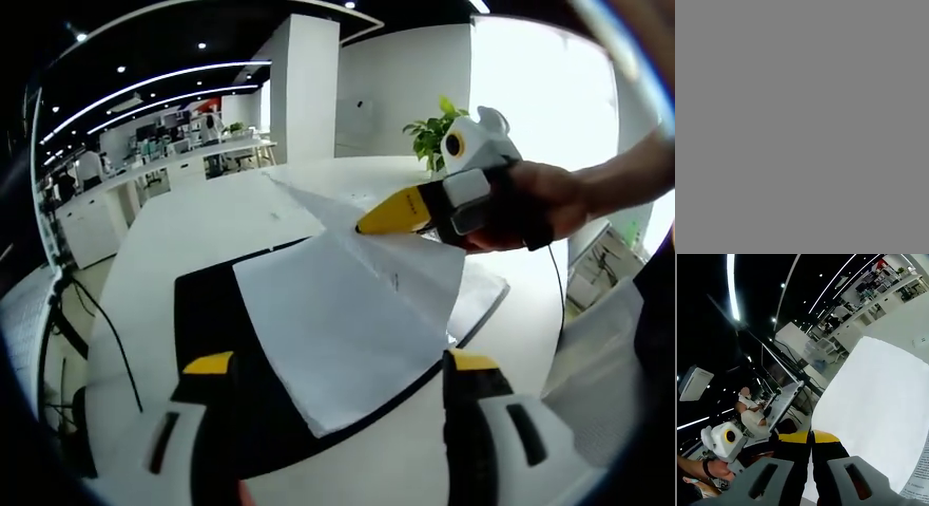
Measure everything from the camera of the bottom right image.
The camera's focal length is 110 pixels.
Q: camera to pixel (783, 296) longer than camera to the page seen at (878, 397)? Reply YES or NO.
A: YES
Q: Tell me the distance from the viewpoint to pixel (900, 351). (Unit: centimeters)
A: Roughly 26.0 cm
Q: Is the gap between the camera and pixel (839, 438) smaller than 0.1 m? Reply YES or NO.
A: NO
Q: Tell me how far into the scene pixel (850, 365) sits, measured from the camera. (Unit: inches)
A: Roughly 21.3 in
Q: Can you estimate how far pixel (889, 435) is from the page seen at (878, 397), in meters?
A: Roughly 0.121 m
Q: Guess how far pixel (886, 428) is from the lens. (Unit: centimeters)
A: Roughly 15.6 cm
